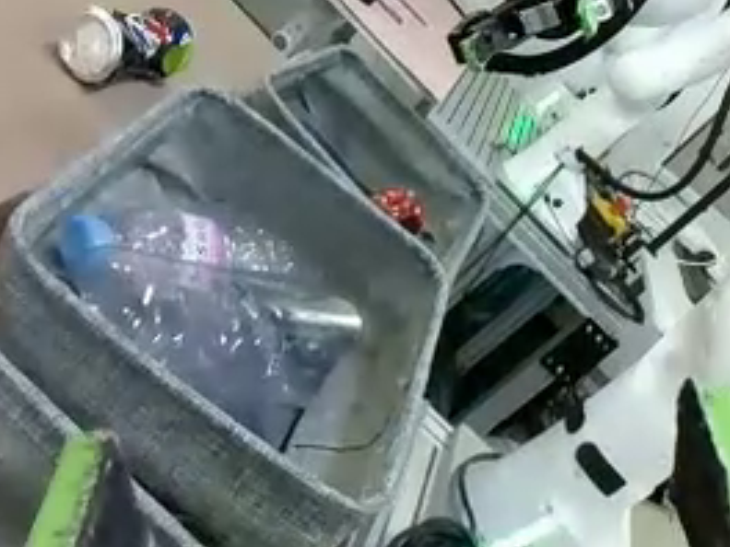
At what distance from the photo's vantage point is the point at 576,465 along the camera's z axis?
931 millimetres

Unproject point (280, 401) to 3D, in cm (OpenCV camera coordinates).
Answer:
(-5.2, 8.1, 62.0)

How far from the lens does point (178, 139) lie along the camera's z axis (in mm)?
682

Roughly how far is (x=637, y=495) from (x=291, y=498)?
0.585 metres

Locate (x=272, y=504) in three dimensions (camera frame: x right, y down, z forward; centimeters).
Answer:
(-4.2, 10.5, 44.7)

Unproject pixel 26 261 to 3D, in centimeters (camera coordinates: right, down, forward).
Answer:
(-14.8, -0.4, 42.3)

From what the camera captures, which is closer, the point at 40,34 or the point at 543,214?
the point at 40,34

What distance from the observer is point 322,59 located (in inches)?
38.99

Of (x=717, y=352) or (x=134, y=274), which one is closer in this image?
(x=134, y=274)

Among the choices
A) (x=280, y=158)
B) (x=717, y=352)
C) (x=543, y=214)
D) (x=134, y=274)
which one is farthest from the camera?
(x=543, y=214)

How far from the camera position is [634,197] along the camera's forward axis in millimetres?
2646

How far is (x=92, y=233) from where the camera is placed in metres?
0.554

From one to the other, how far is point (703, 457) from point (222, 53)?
2.924 feet

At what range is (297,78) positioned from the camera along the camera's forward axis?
1000mm

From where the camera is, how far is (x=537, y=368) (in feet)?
7.171

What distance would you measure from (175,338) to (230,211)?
6.01 inches

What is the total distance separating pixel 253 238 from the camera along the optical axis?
0.683 metres

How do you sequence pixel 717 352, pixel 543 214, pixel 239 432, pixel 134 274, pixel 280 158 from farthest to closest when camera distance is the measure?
pixel 543 214
pixel 717 352
pixel 280 158
pixel 134 274
pixel 239 432

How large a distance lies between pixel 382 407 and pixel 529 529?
41.1 cm

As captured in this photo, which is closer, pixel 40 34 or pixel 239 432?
pixel 239 432

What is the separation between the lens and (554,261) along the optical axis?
2.068 metres

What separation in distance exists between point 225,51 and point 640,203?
1876mm

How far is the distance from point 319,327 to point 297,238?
0.068 metres
